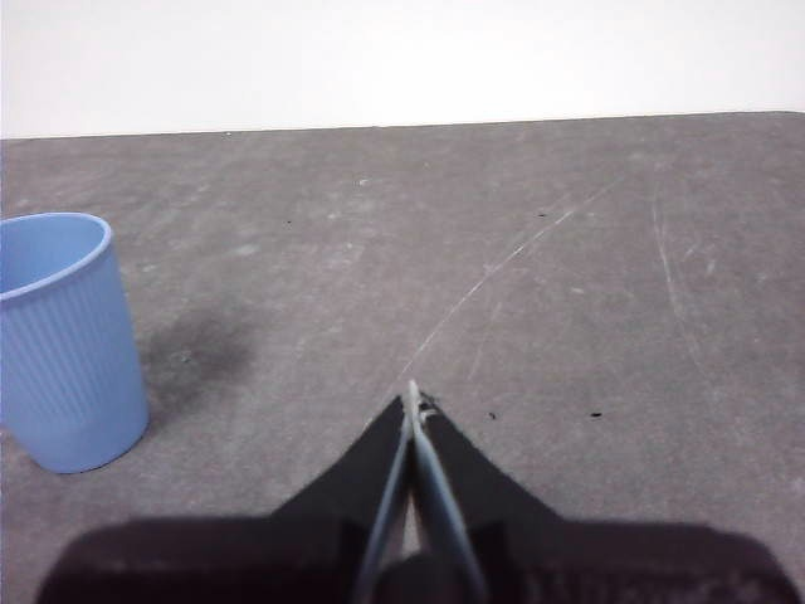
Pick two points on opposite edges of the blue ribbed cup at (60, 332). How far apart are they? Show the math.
Physical size ≈ 12.1 cm
Endpoints: (40, 213), (83, 469)
Size in pixels = √((83 − 40)² + (469 − 213)²) = 260 px
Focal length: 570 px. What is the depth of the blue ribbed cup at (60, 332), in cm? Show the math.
Depth = focal length × physical size / size in pixels = 570 × 12.1 / 260 = 26.5 cm
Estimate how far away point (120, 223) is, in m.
0.514
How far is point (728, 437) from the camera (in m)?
0.272
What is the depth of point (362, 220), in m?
0.494
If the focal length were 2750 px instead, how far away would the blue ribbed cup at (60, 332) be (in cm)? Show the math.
Depth = focal length × physical size / size in pixels = 2750 × 12.1 / 260 = 128.0 cm
